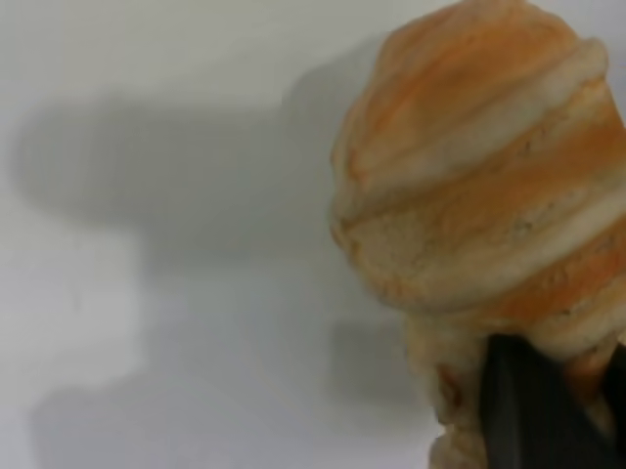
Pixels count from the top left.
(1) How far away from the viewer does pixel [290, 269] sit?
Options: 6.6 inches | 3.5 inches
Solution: 6.6 inches
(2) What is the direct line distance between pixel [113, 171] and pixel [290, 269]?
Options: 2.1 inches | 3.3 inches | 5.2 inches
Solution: 2.1 inches
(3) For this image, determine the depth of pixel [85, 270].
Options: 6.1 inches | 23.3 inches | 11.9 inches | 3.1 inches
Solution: 6.1 inches
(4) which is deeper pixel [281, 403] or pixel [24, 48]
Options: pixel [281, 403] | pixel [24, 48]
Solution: pixel [281, 403]
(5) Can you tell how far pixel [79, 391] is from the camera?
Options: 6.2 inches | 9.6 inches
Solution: 6.2 inches
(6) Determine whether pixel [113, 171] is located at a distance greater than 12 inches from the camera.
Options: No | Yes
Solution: No
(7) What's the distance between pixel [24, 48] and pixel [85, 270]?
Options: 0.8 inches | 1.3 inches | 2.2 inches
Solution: 2.2 inches
